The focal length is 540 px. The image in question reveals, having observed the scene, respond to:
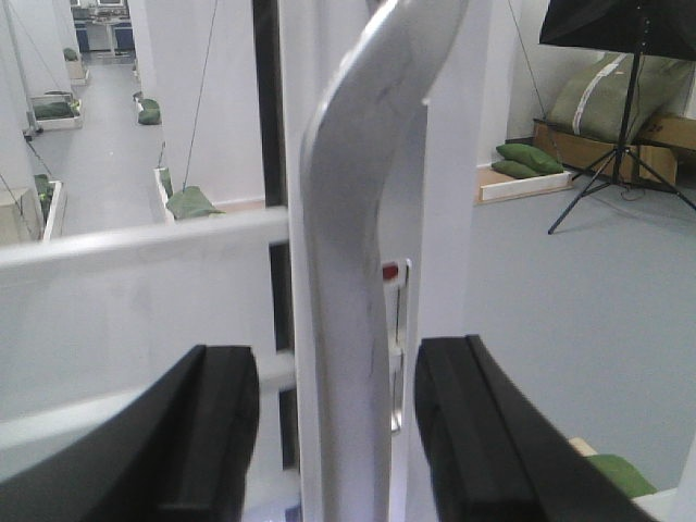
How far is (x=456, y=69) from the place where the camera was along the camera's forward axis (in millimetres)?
240

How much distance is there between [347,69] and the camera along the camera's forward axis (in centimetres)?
14.8

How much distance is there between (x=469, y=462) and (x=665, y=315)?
7.052 feet

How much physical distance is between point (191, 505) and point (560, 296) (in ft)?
7.019

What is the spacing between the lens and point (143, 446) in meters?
0.080

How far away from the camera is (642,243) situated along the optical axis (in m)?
2.416

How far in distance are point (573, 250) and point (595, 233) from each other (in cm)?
25.1

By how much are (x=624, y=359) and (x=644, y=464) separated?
43.6 cm

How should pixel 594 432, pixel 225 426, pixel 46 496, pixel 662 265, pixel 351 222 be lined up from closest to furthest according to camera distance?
pixel 46 496
pixel 225 426
pixel 351 222
pixel 594 432
pixel 662 265

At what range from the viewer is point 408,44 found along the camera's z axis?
0.150 m

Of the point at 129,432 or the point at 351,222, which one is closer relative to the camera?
the point at 129,432

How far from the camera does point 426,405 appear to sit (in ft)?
0.331

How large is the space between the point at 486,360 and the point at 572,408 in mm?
1581

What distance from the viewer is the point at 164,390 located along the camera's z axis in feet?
0.311

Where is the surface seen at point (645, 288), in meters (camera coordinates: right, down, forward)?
(1.179, 0.189, 2.061)

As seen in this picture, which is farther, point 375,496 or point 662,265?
point 662,265

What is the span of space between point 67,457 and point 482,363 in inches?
2.76

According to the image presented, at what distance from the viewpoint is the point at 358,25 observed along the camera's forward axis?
8.82 inches

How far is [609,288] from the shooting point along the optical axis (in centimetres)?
206.7

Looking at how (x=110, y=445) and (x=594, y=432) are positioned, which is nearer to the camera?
(x=110, y=445)

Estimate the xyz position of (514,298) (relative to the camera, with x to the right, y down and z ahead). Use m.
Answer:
(0.672, 0.223, 2.017)

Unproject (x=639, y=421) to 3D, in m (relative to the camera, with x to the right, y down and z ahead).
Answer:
(0.809, 0.484, 1.438)

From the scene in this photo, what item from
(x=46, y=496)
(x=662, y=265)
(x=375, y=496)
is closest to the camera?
(x=46, y=496)
